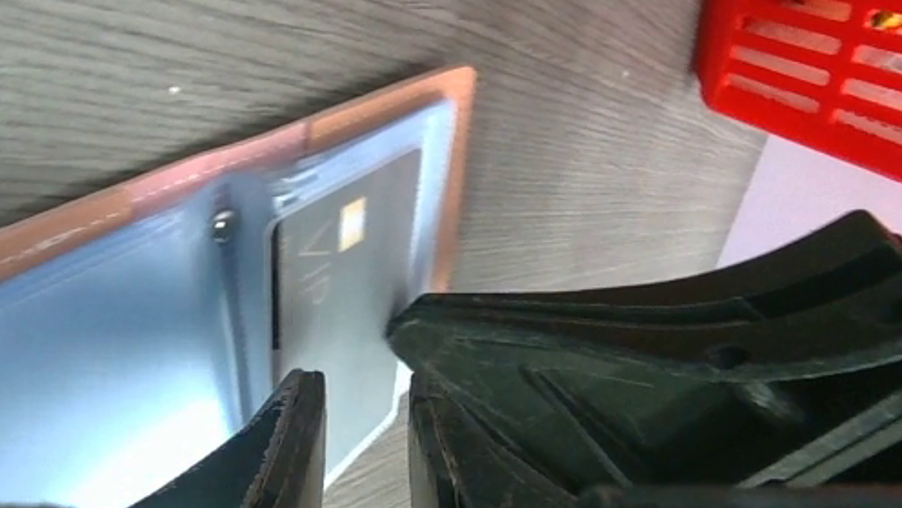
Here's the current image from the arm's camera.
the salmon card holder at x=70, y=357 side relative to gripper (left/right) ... left
